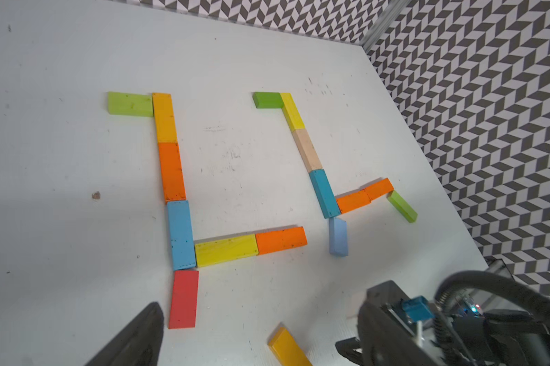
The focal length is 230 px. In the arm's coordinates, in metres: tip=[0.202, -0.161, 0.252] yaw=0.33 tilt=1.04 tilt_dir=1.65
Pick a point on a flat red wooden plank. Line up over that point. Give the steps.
Flat red wooden plank: at (183, 299)
Where the gripper would land: (175, 314)
Gap right in the image ≈ 0.006 m
Gap up in the image ≈ 0.014 m
Image right, in the arm's axes = (cos(yaw), sin(yaw)) = (cos(0.33), sin(0.33)) = (0.946, 0.324)
Image up, in the arm's axes = (-sin(yaw), cos(yaw)) = (-0.324, 0.946)
Move = gap right × image right + gap up × image up = 0.006 × (0.946, 0.324) + 0.014 × (-0.324, 0.946) = (0.001, 0.015) m
Goal = tip + move = (0.202, -0.161) + (0.001, 0.015) = (0.203, -0.146) m
Length of the move = √(0.001² + 0.015²) = 0.015 m
Lined up before moving (within 0.02 m)? 0.015 < 0.02, so yes
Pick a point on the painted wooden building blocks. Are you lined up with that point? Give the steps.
Painted wooden building blocks: at (172, 170)
Where the gripper would land: (175, 314)
Gap right in the image ≈ -0.031 m
Gap up in the image ≈ 0.171 m
Image right, in the arm's axes = (cos(yaw), sin(yaw)) = (cos(0.33), sin(0.33)) = (0.946, 0.324)
Image up, in the arm's axes = (-sin(yaw), cos(yaw)) = (-0.324, 0.946)
Move = gap right × image right + gap up × image up = -0.031 × (0.946, 0.324) + 0.171 × (-0.324, 0.946) = (-0.085, 0.152) m
Goal = tip + move = (0.202, -0.161) + (-0.085, 0.152) = (0.117, -0.009) m
Length of the move = √((-0.085)² + 0.152²) = 0.174 m
Lined up (within 0.02 m)? 0.174 ≥ 0.02, so no
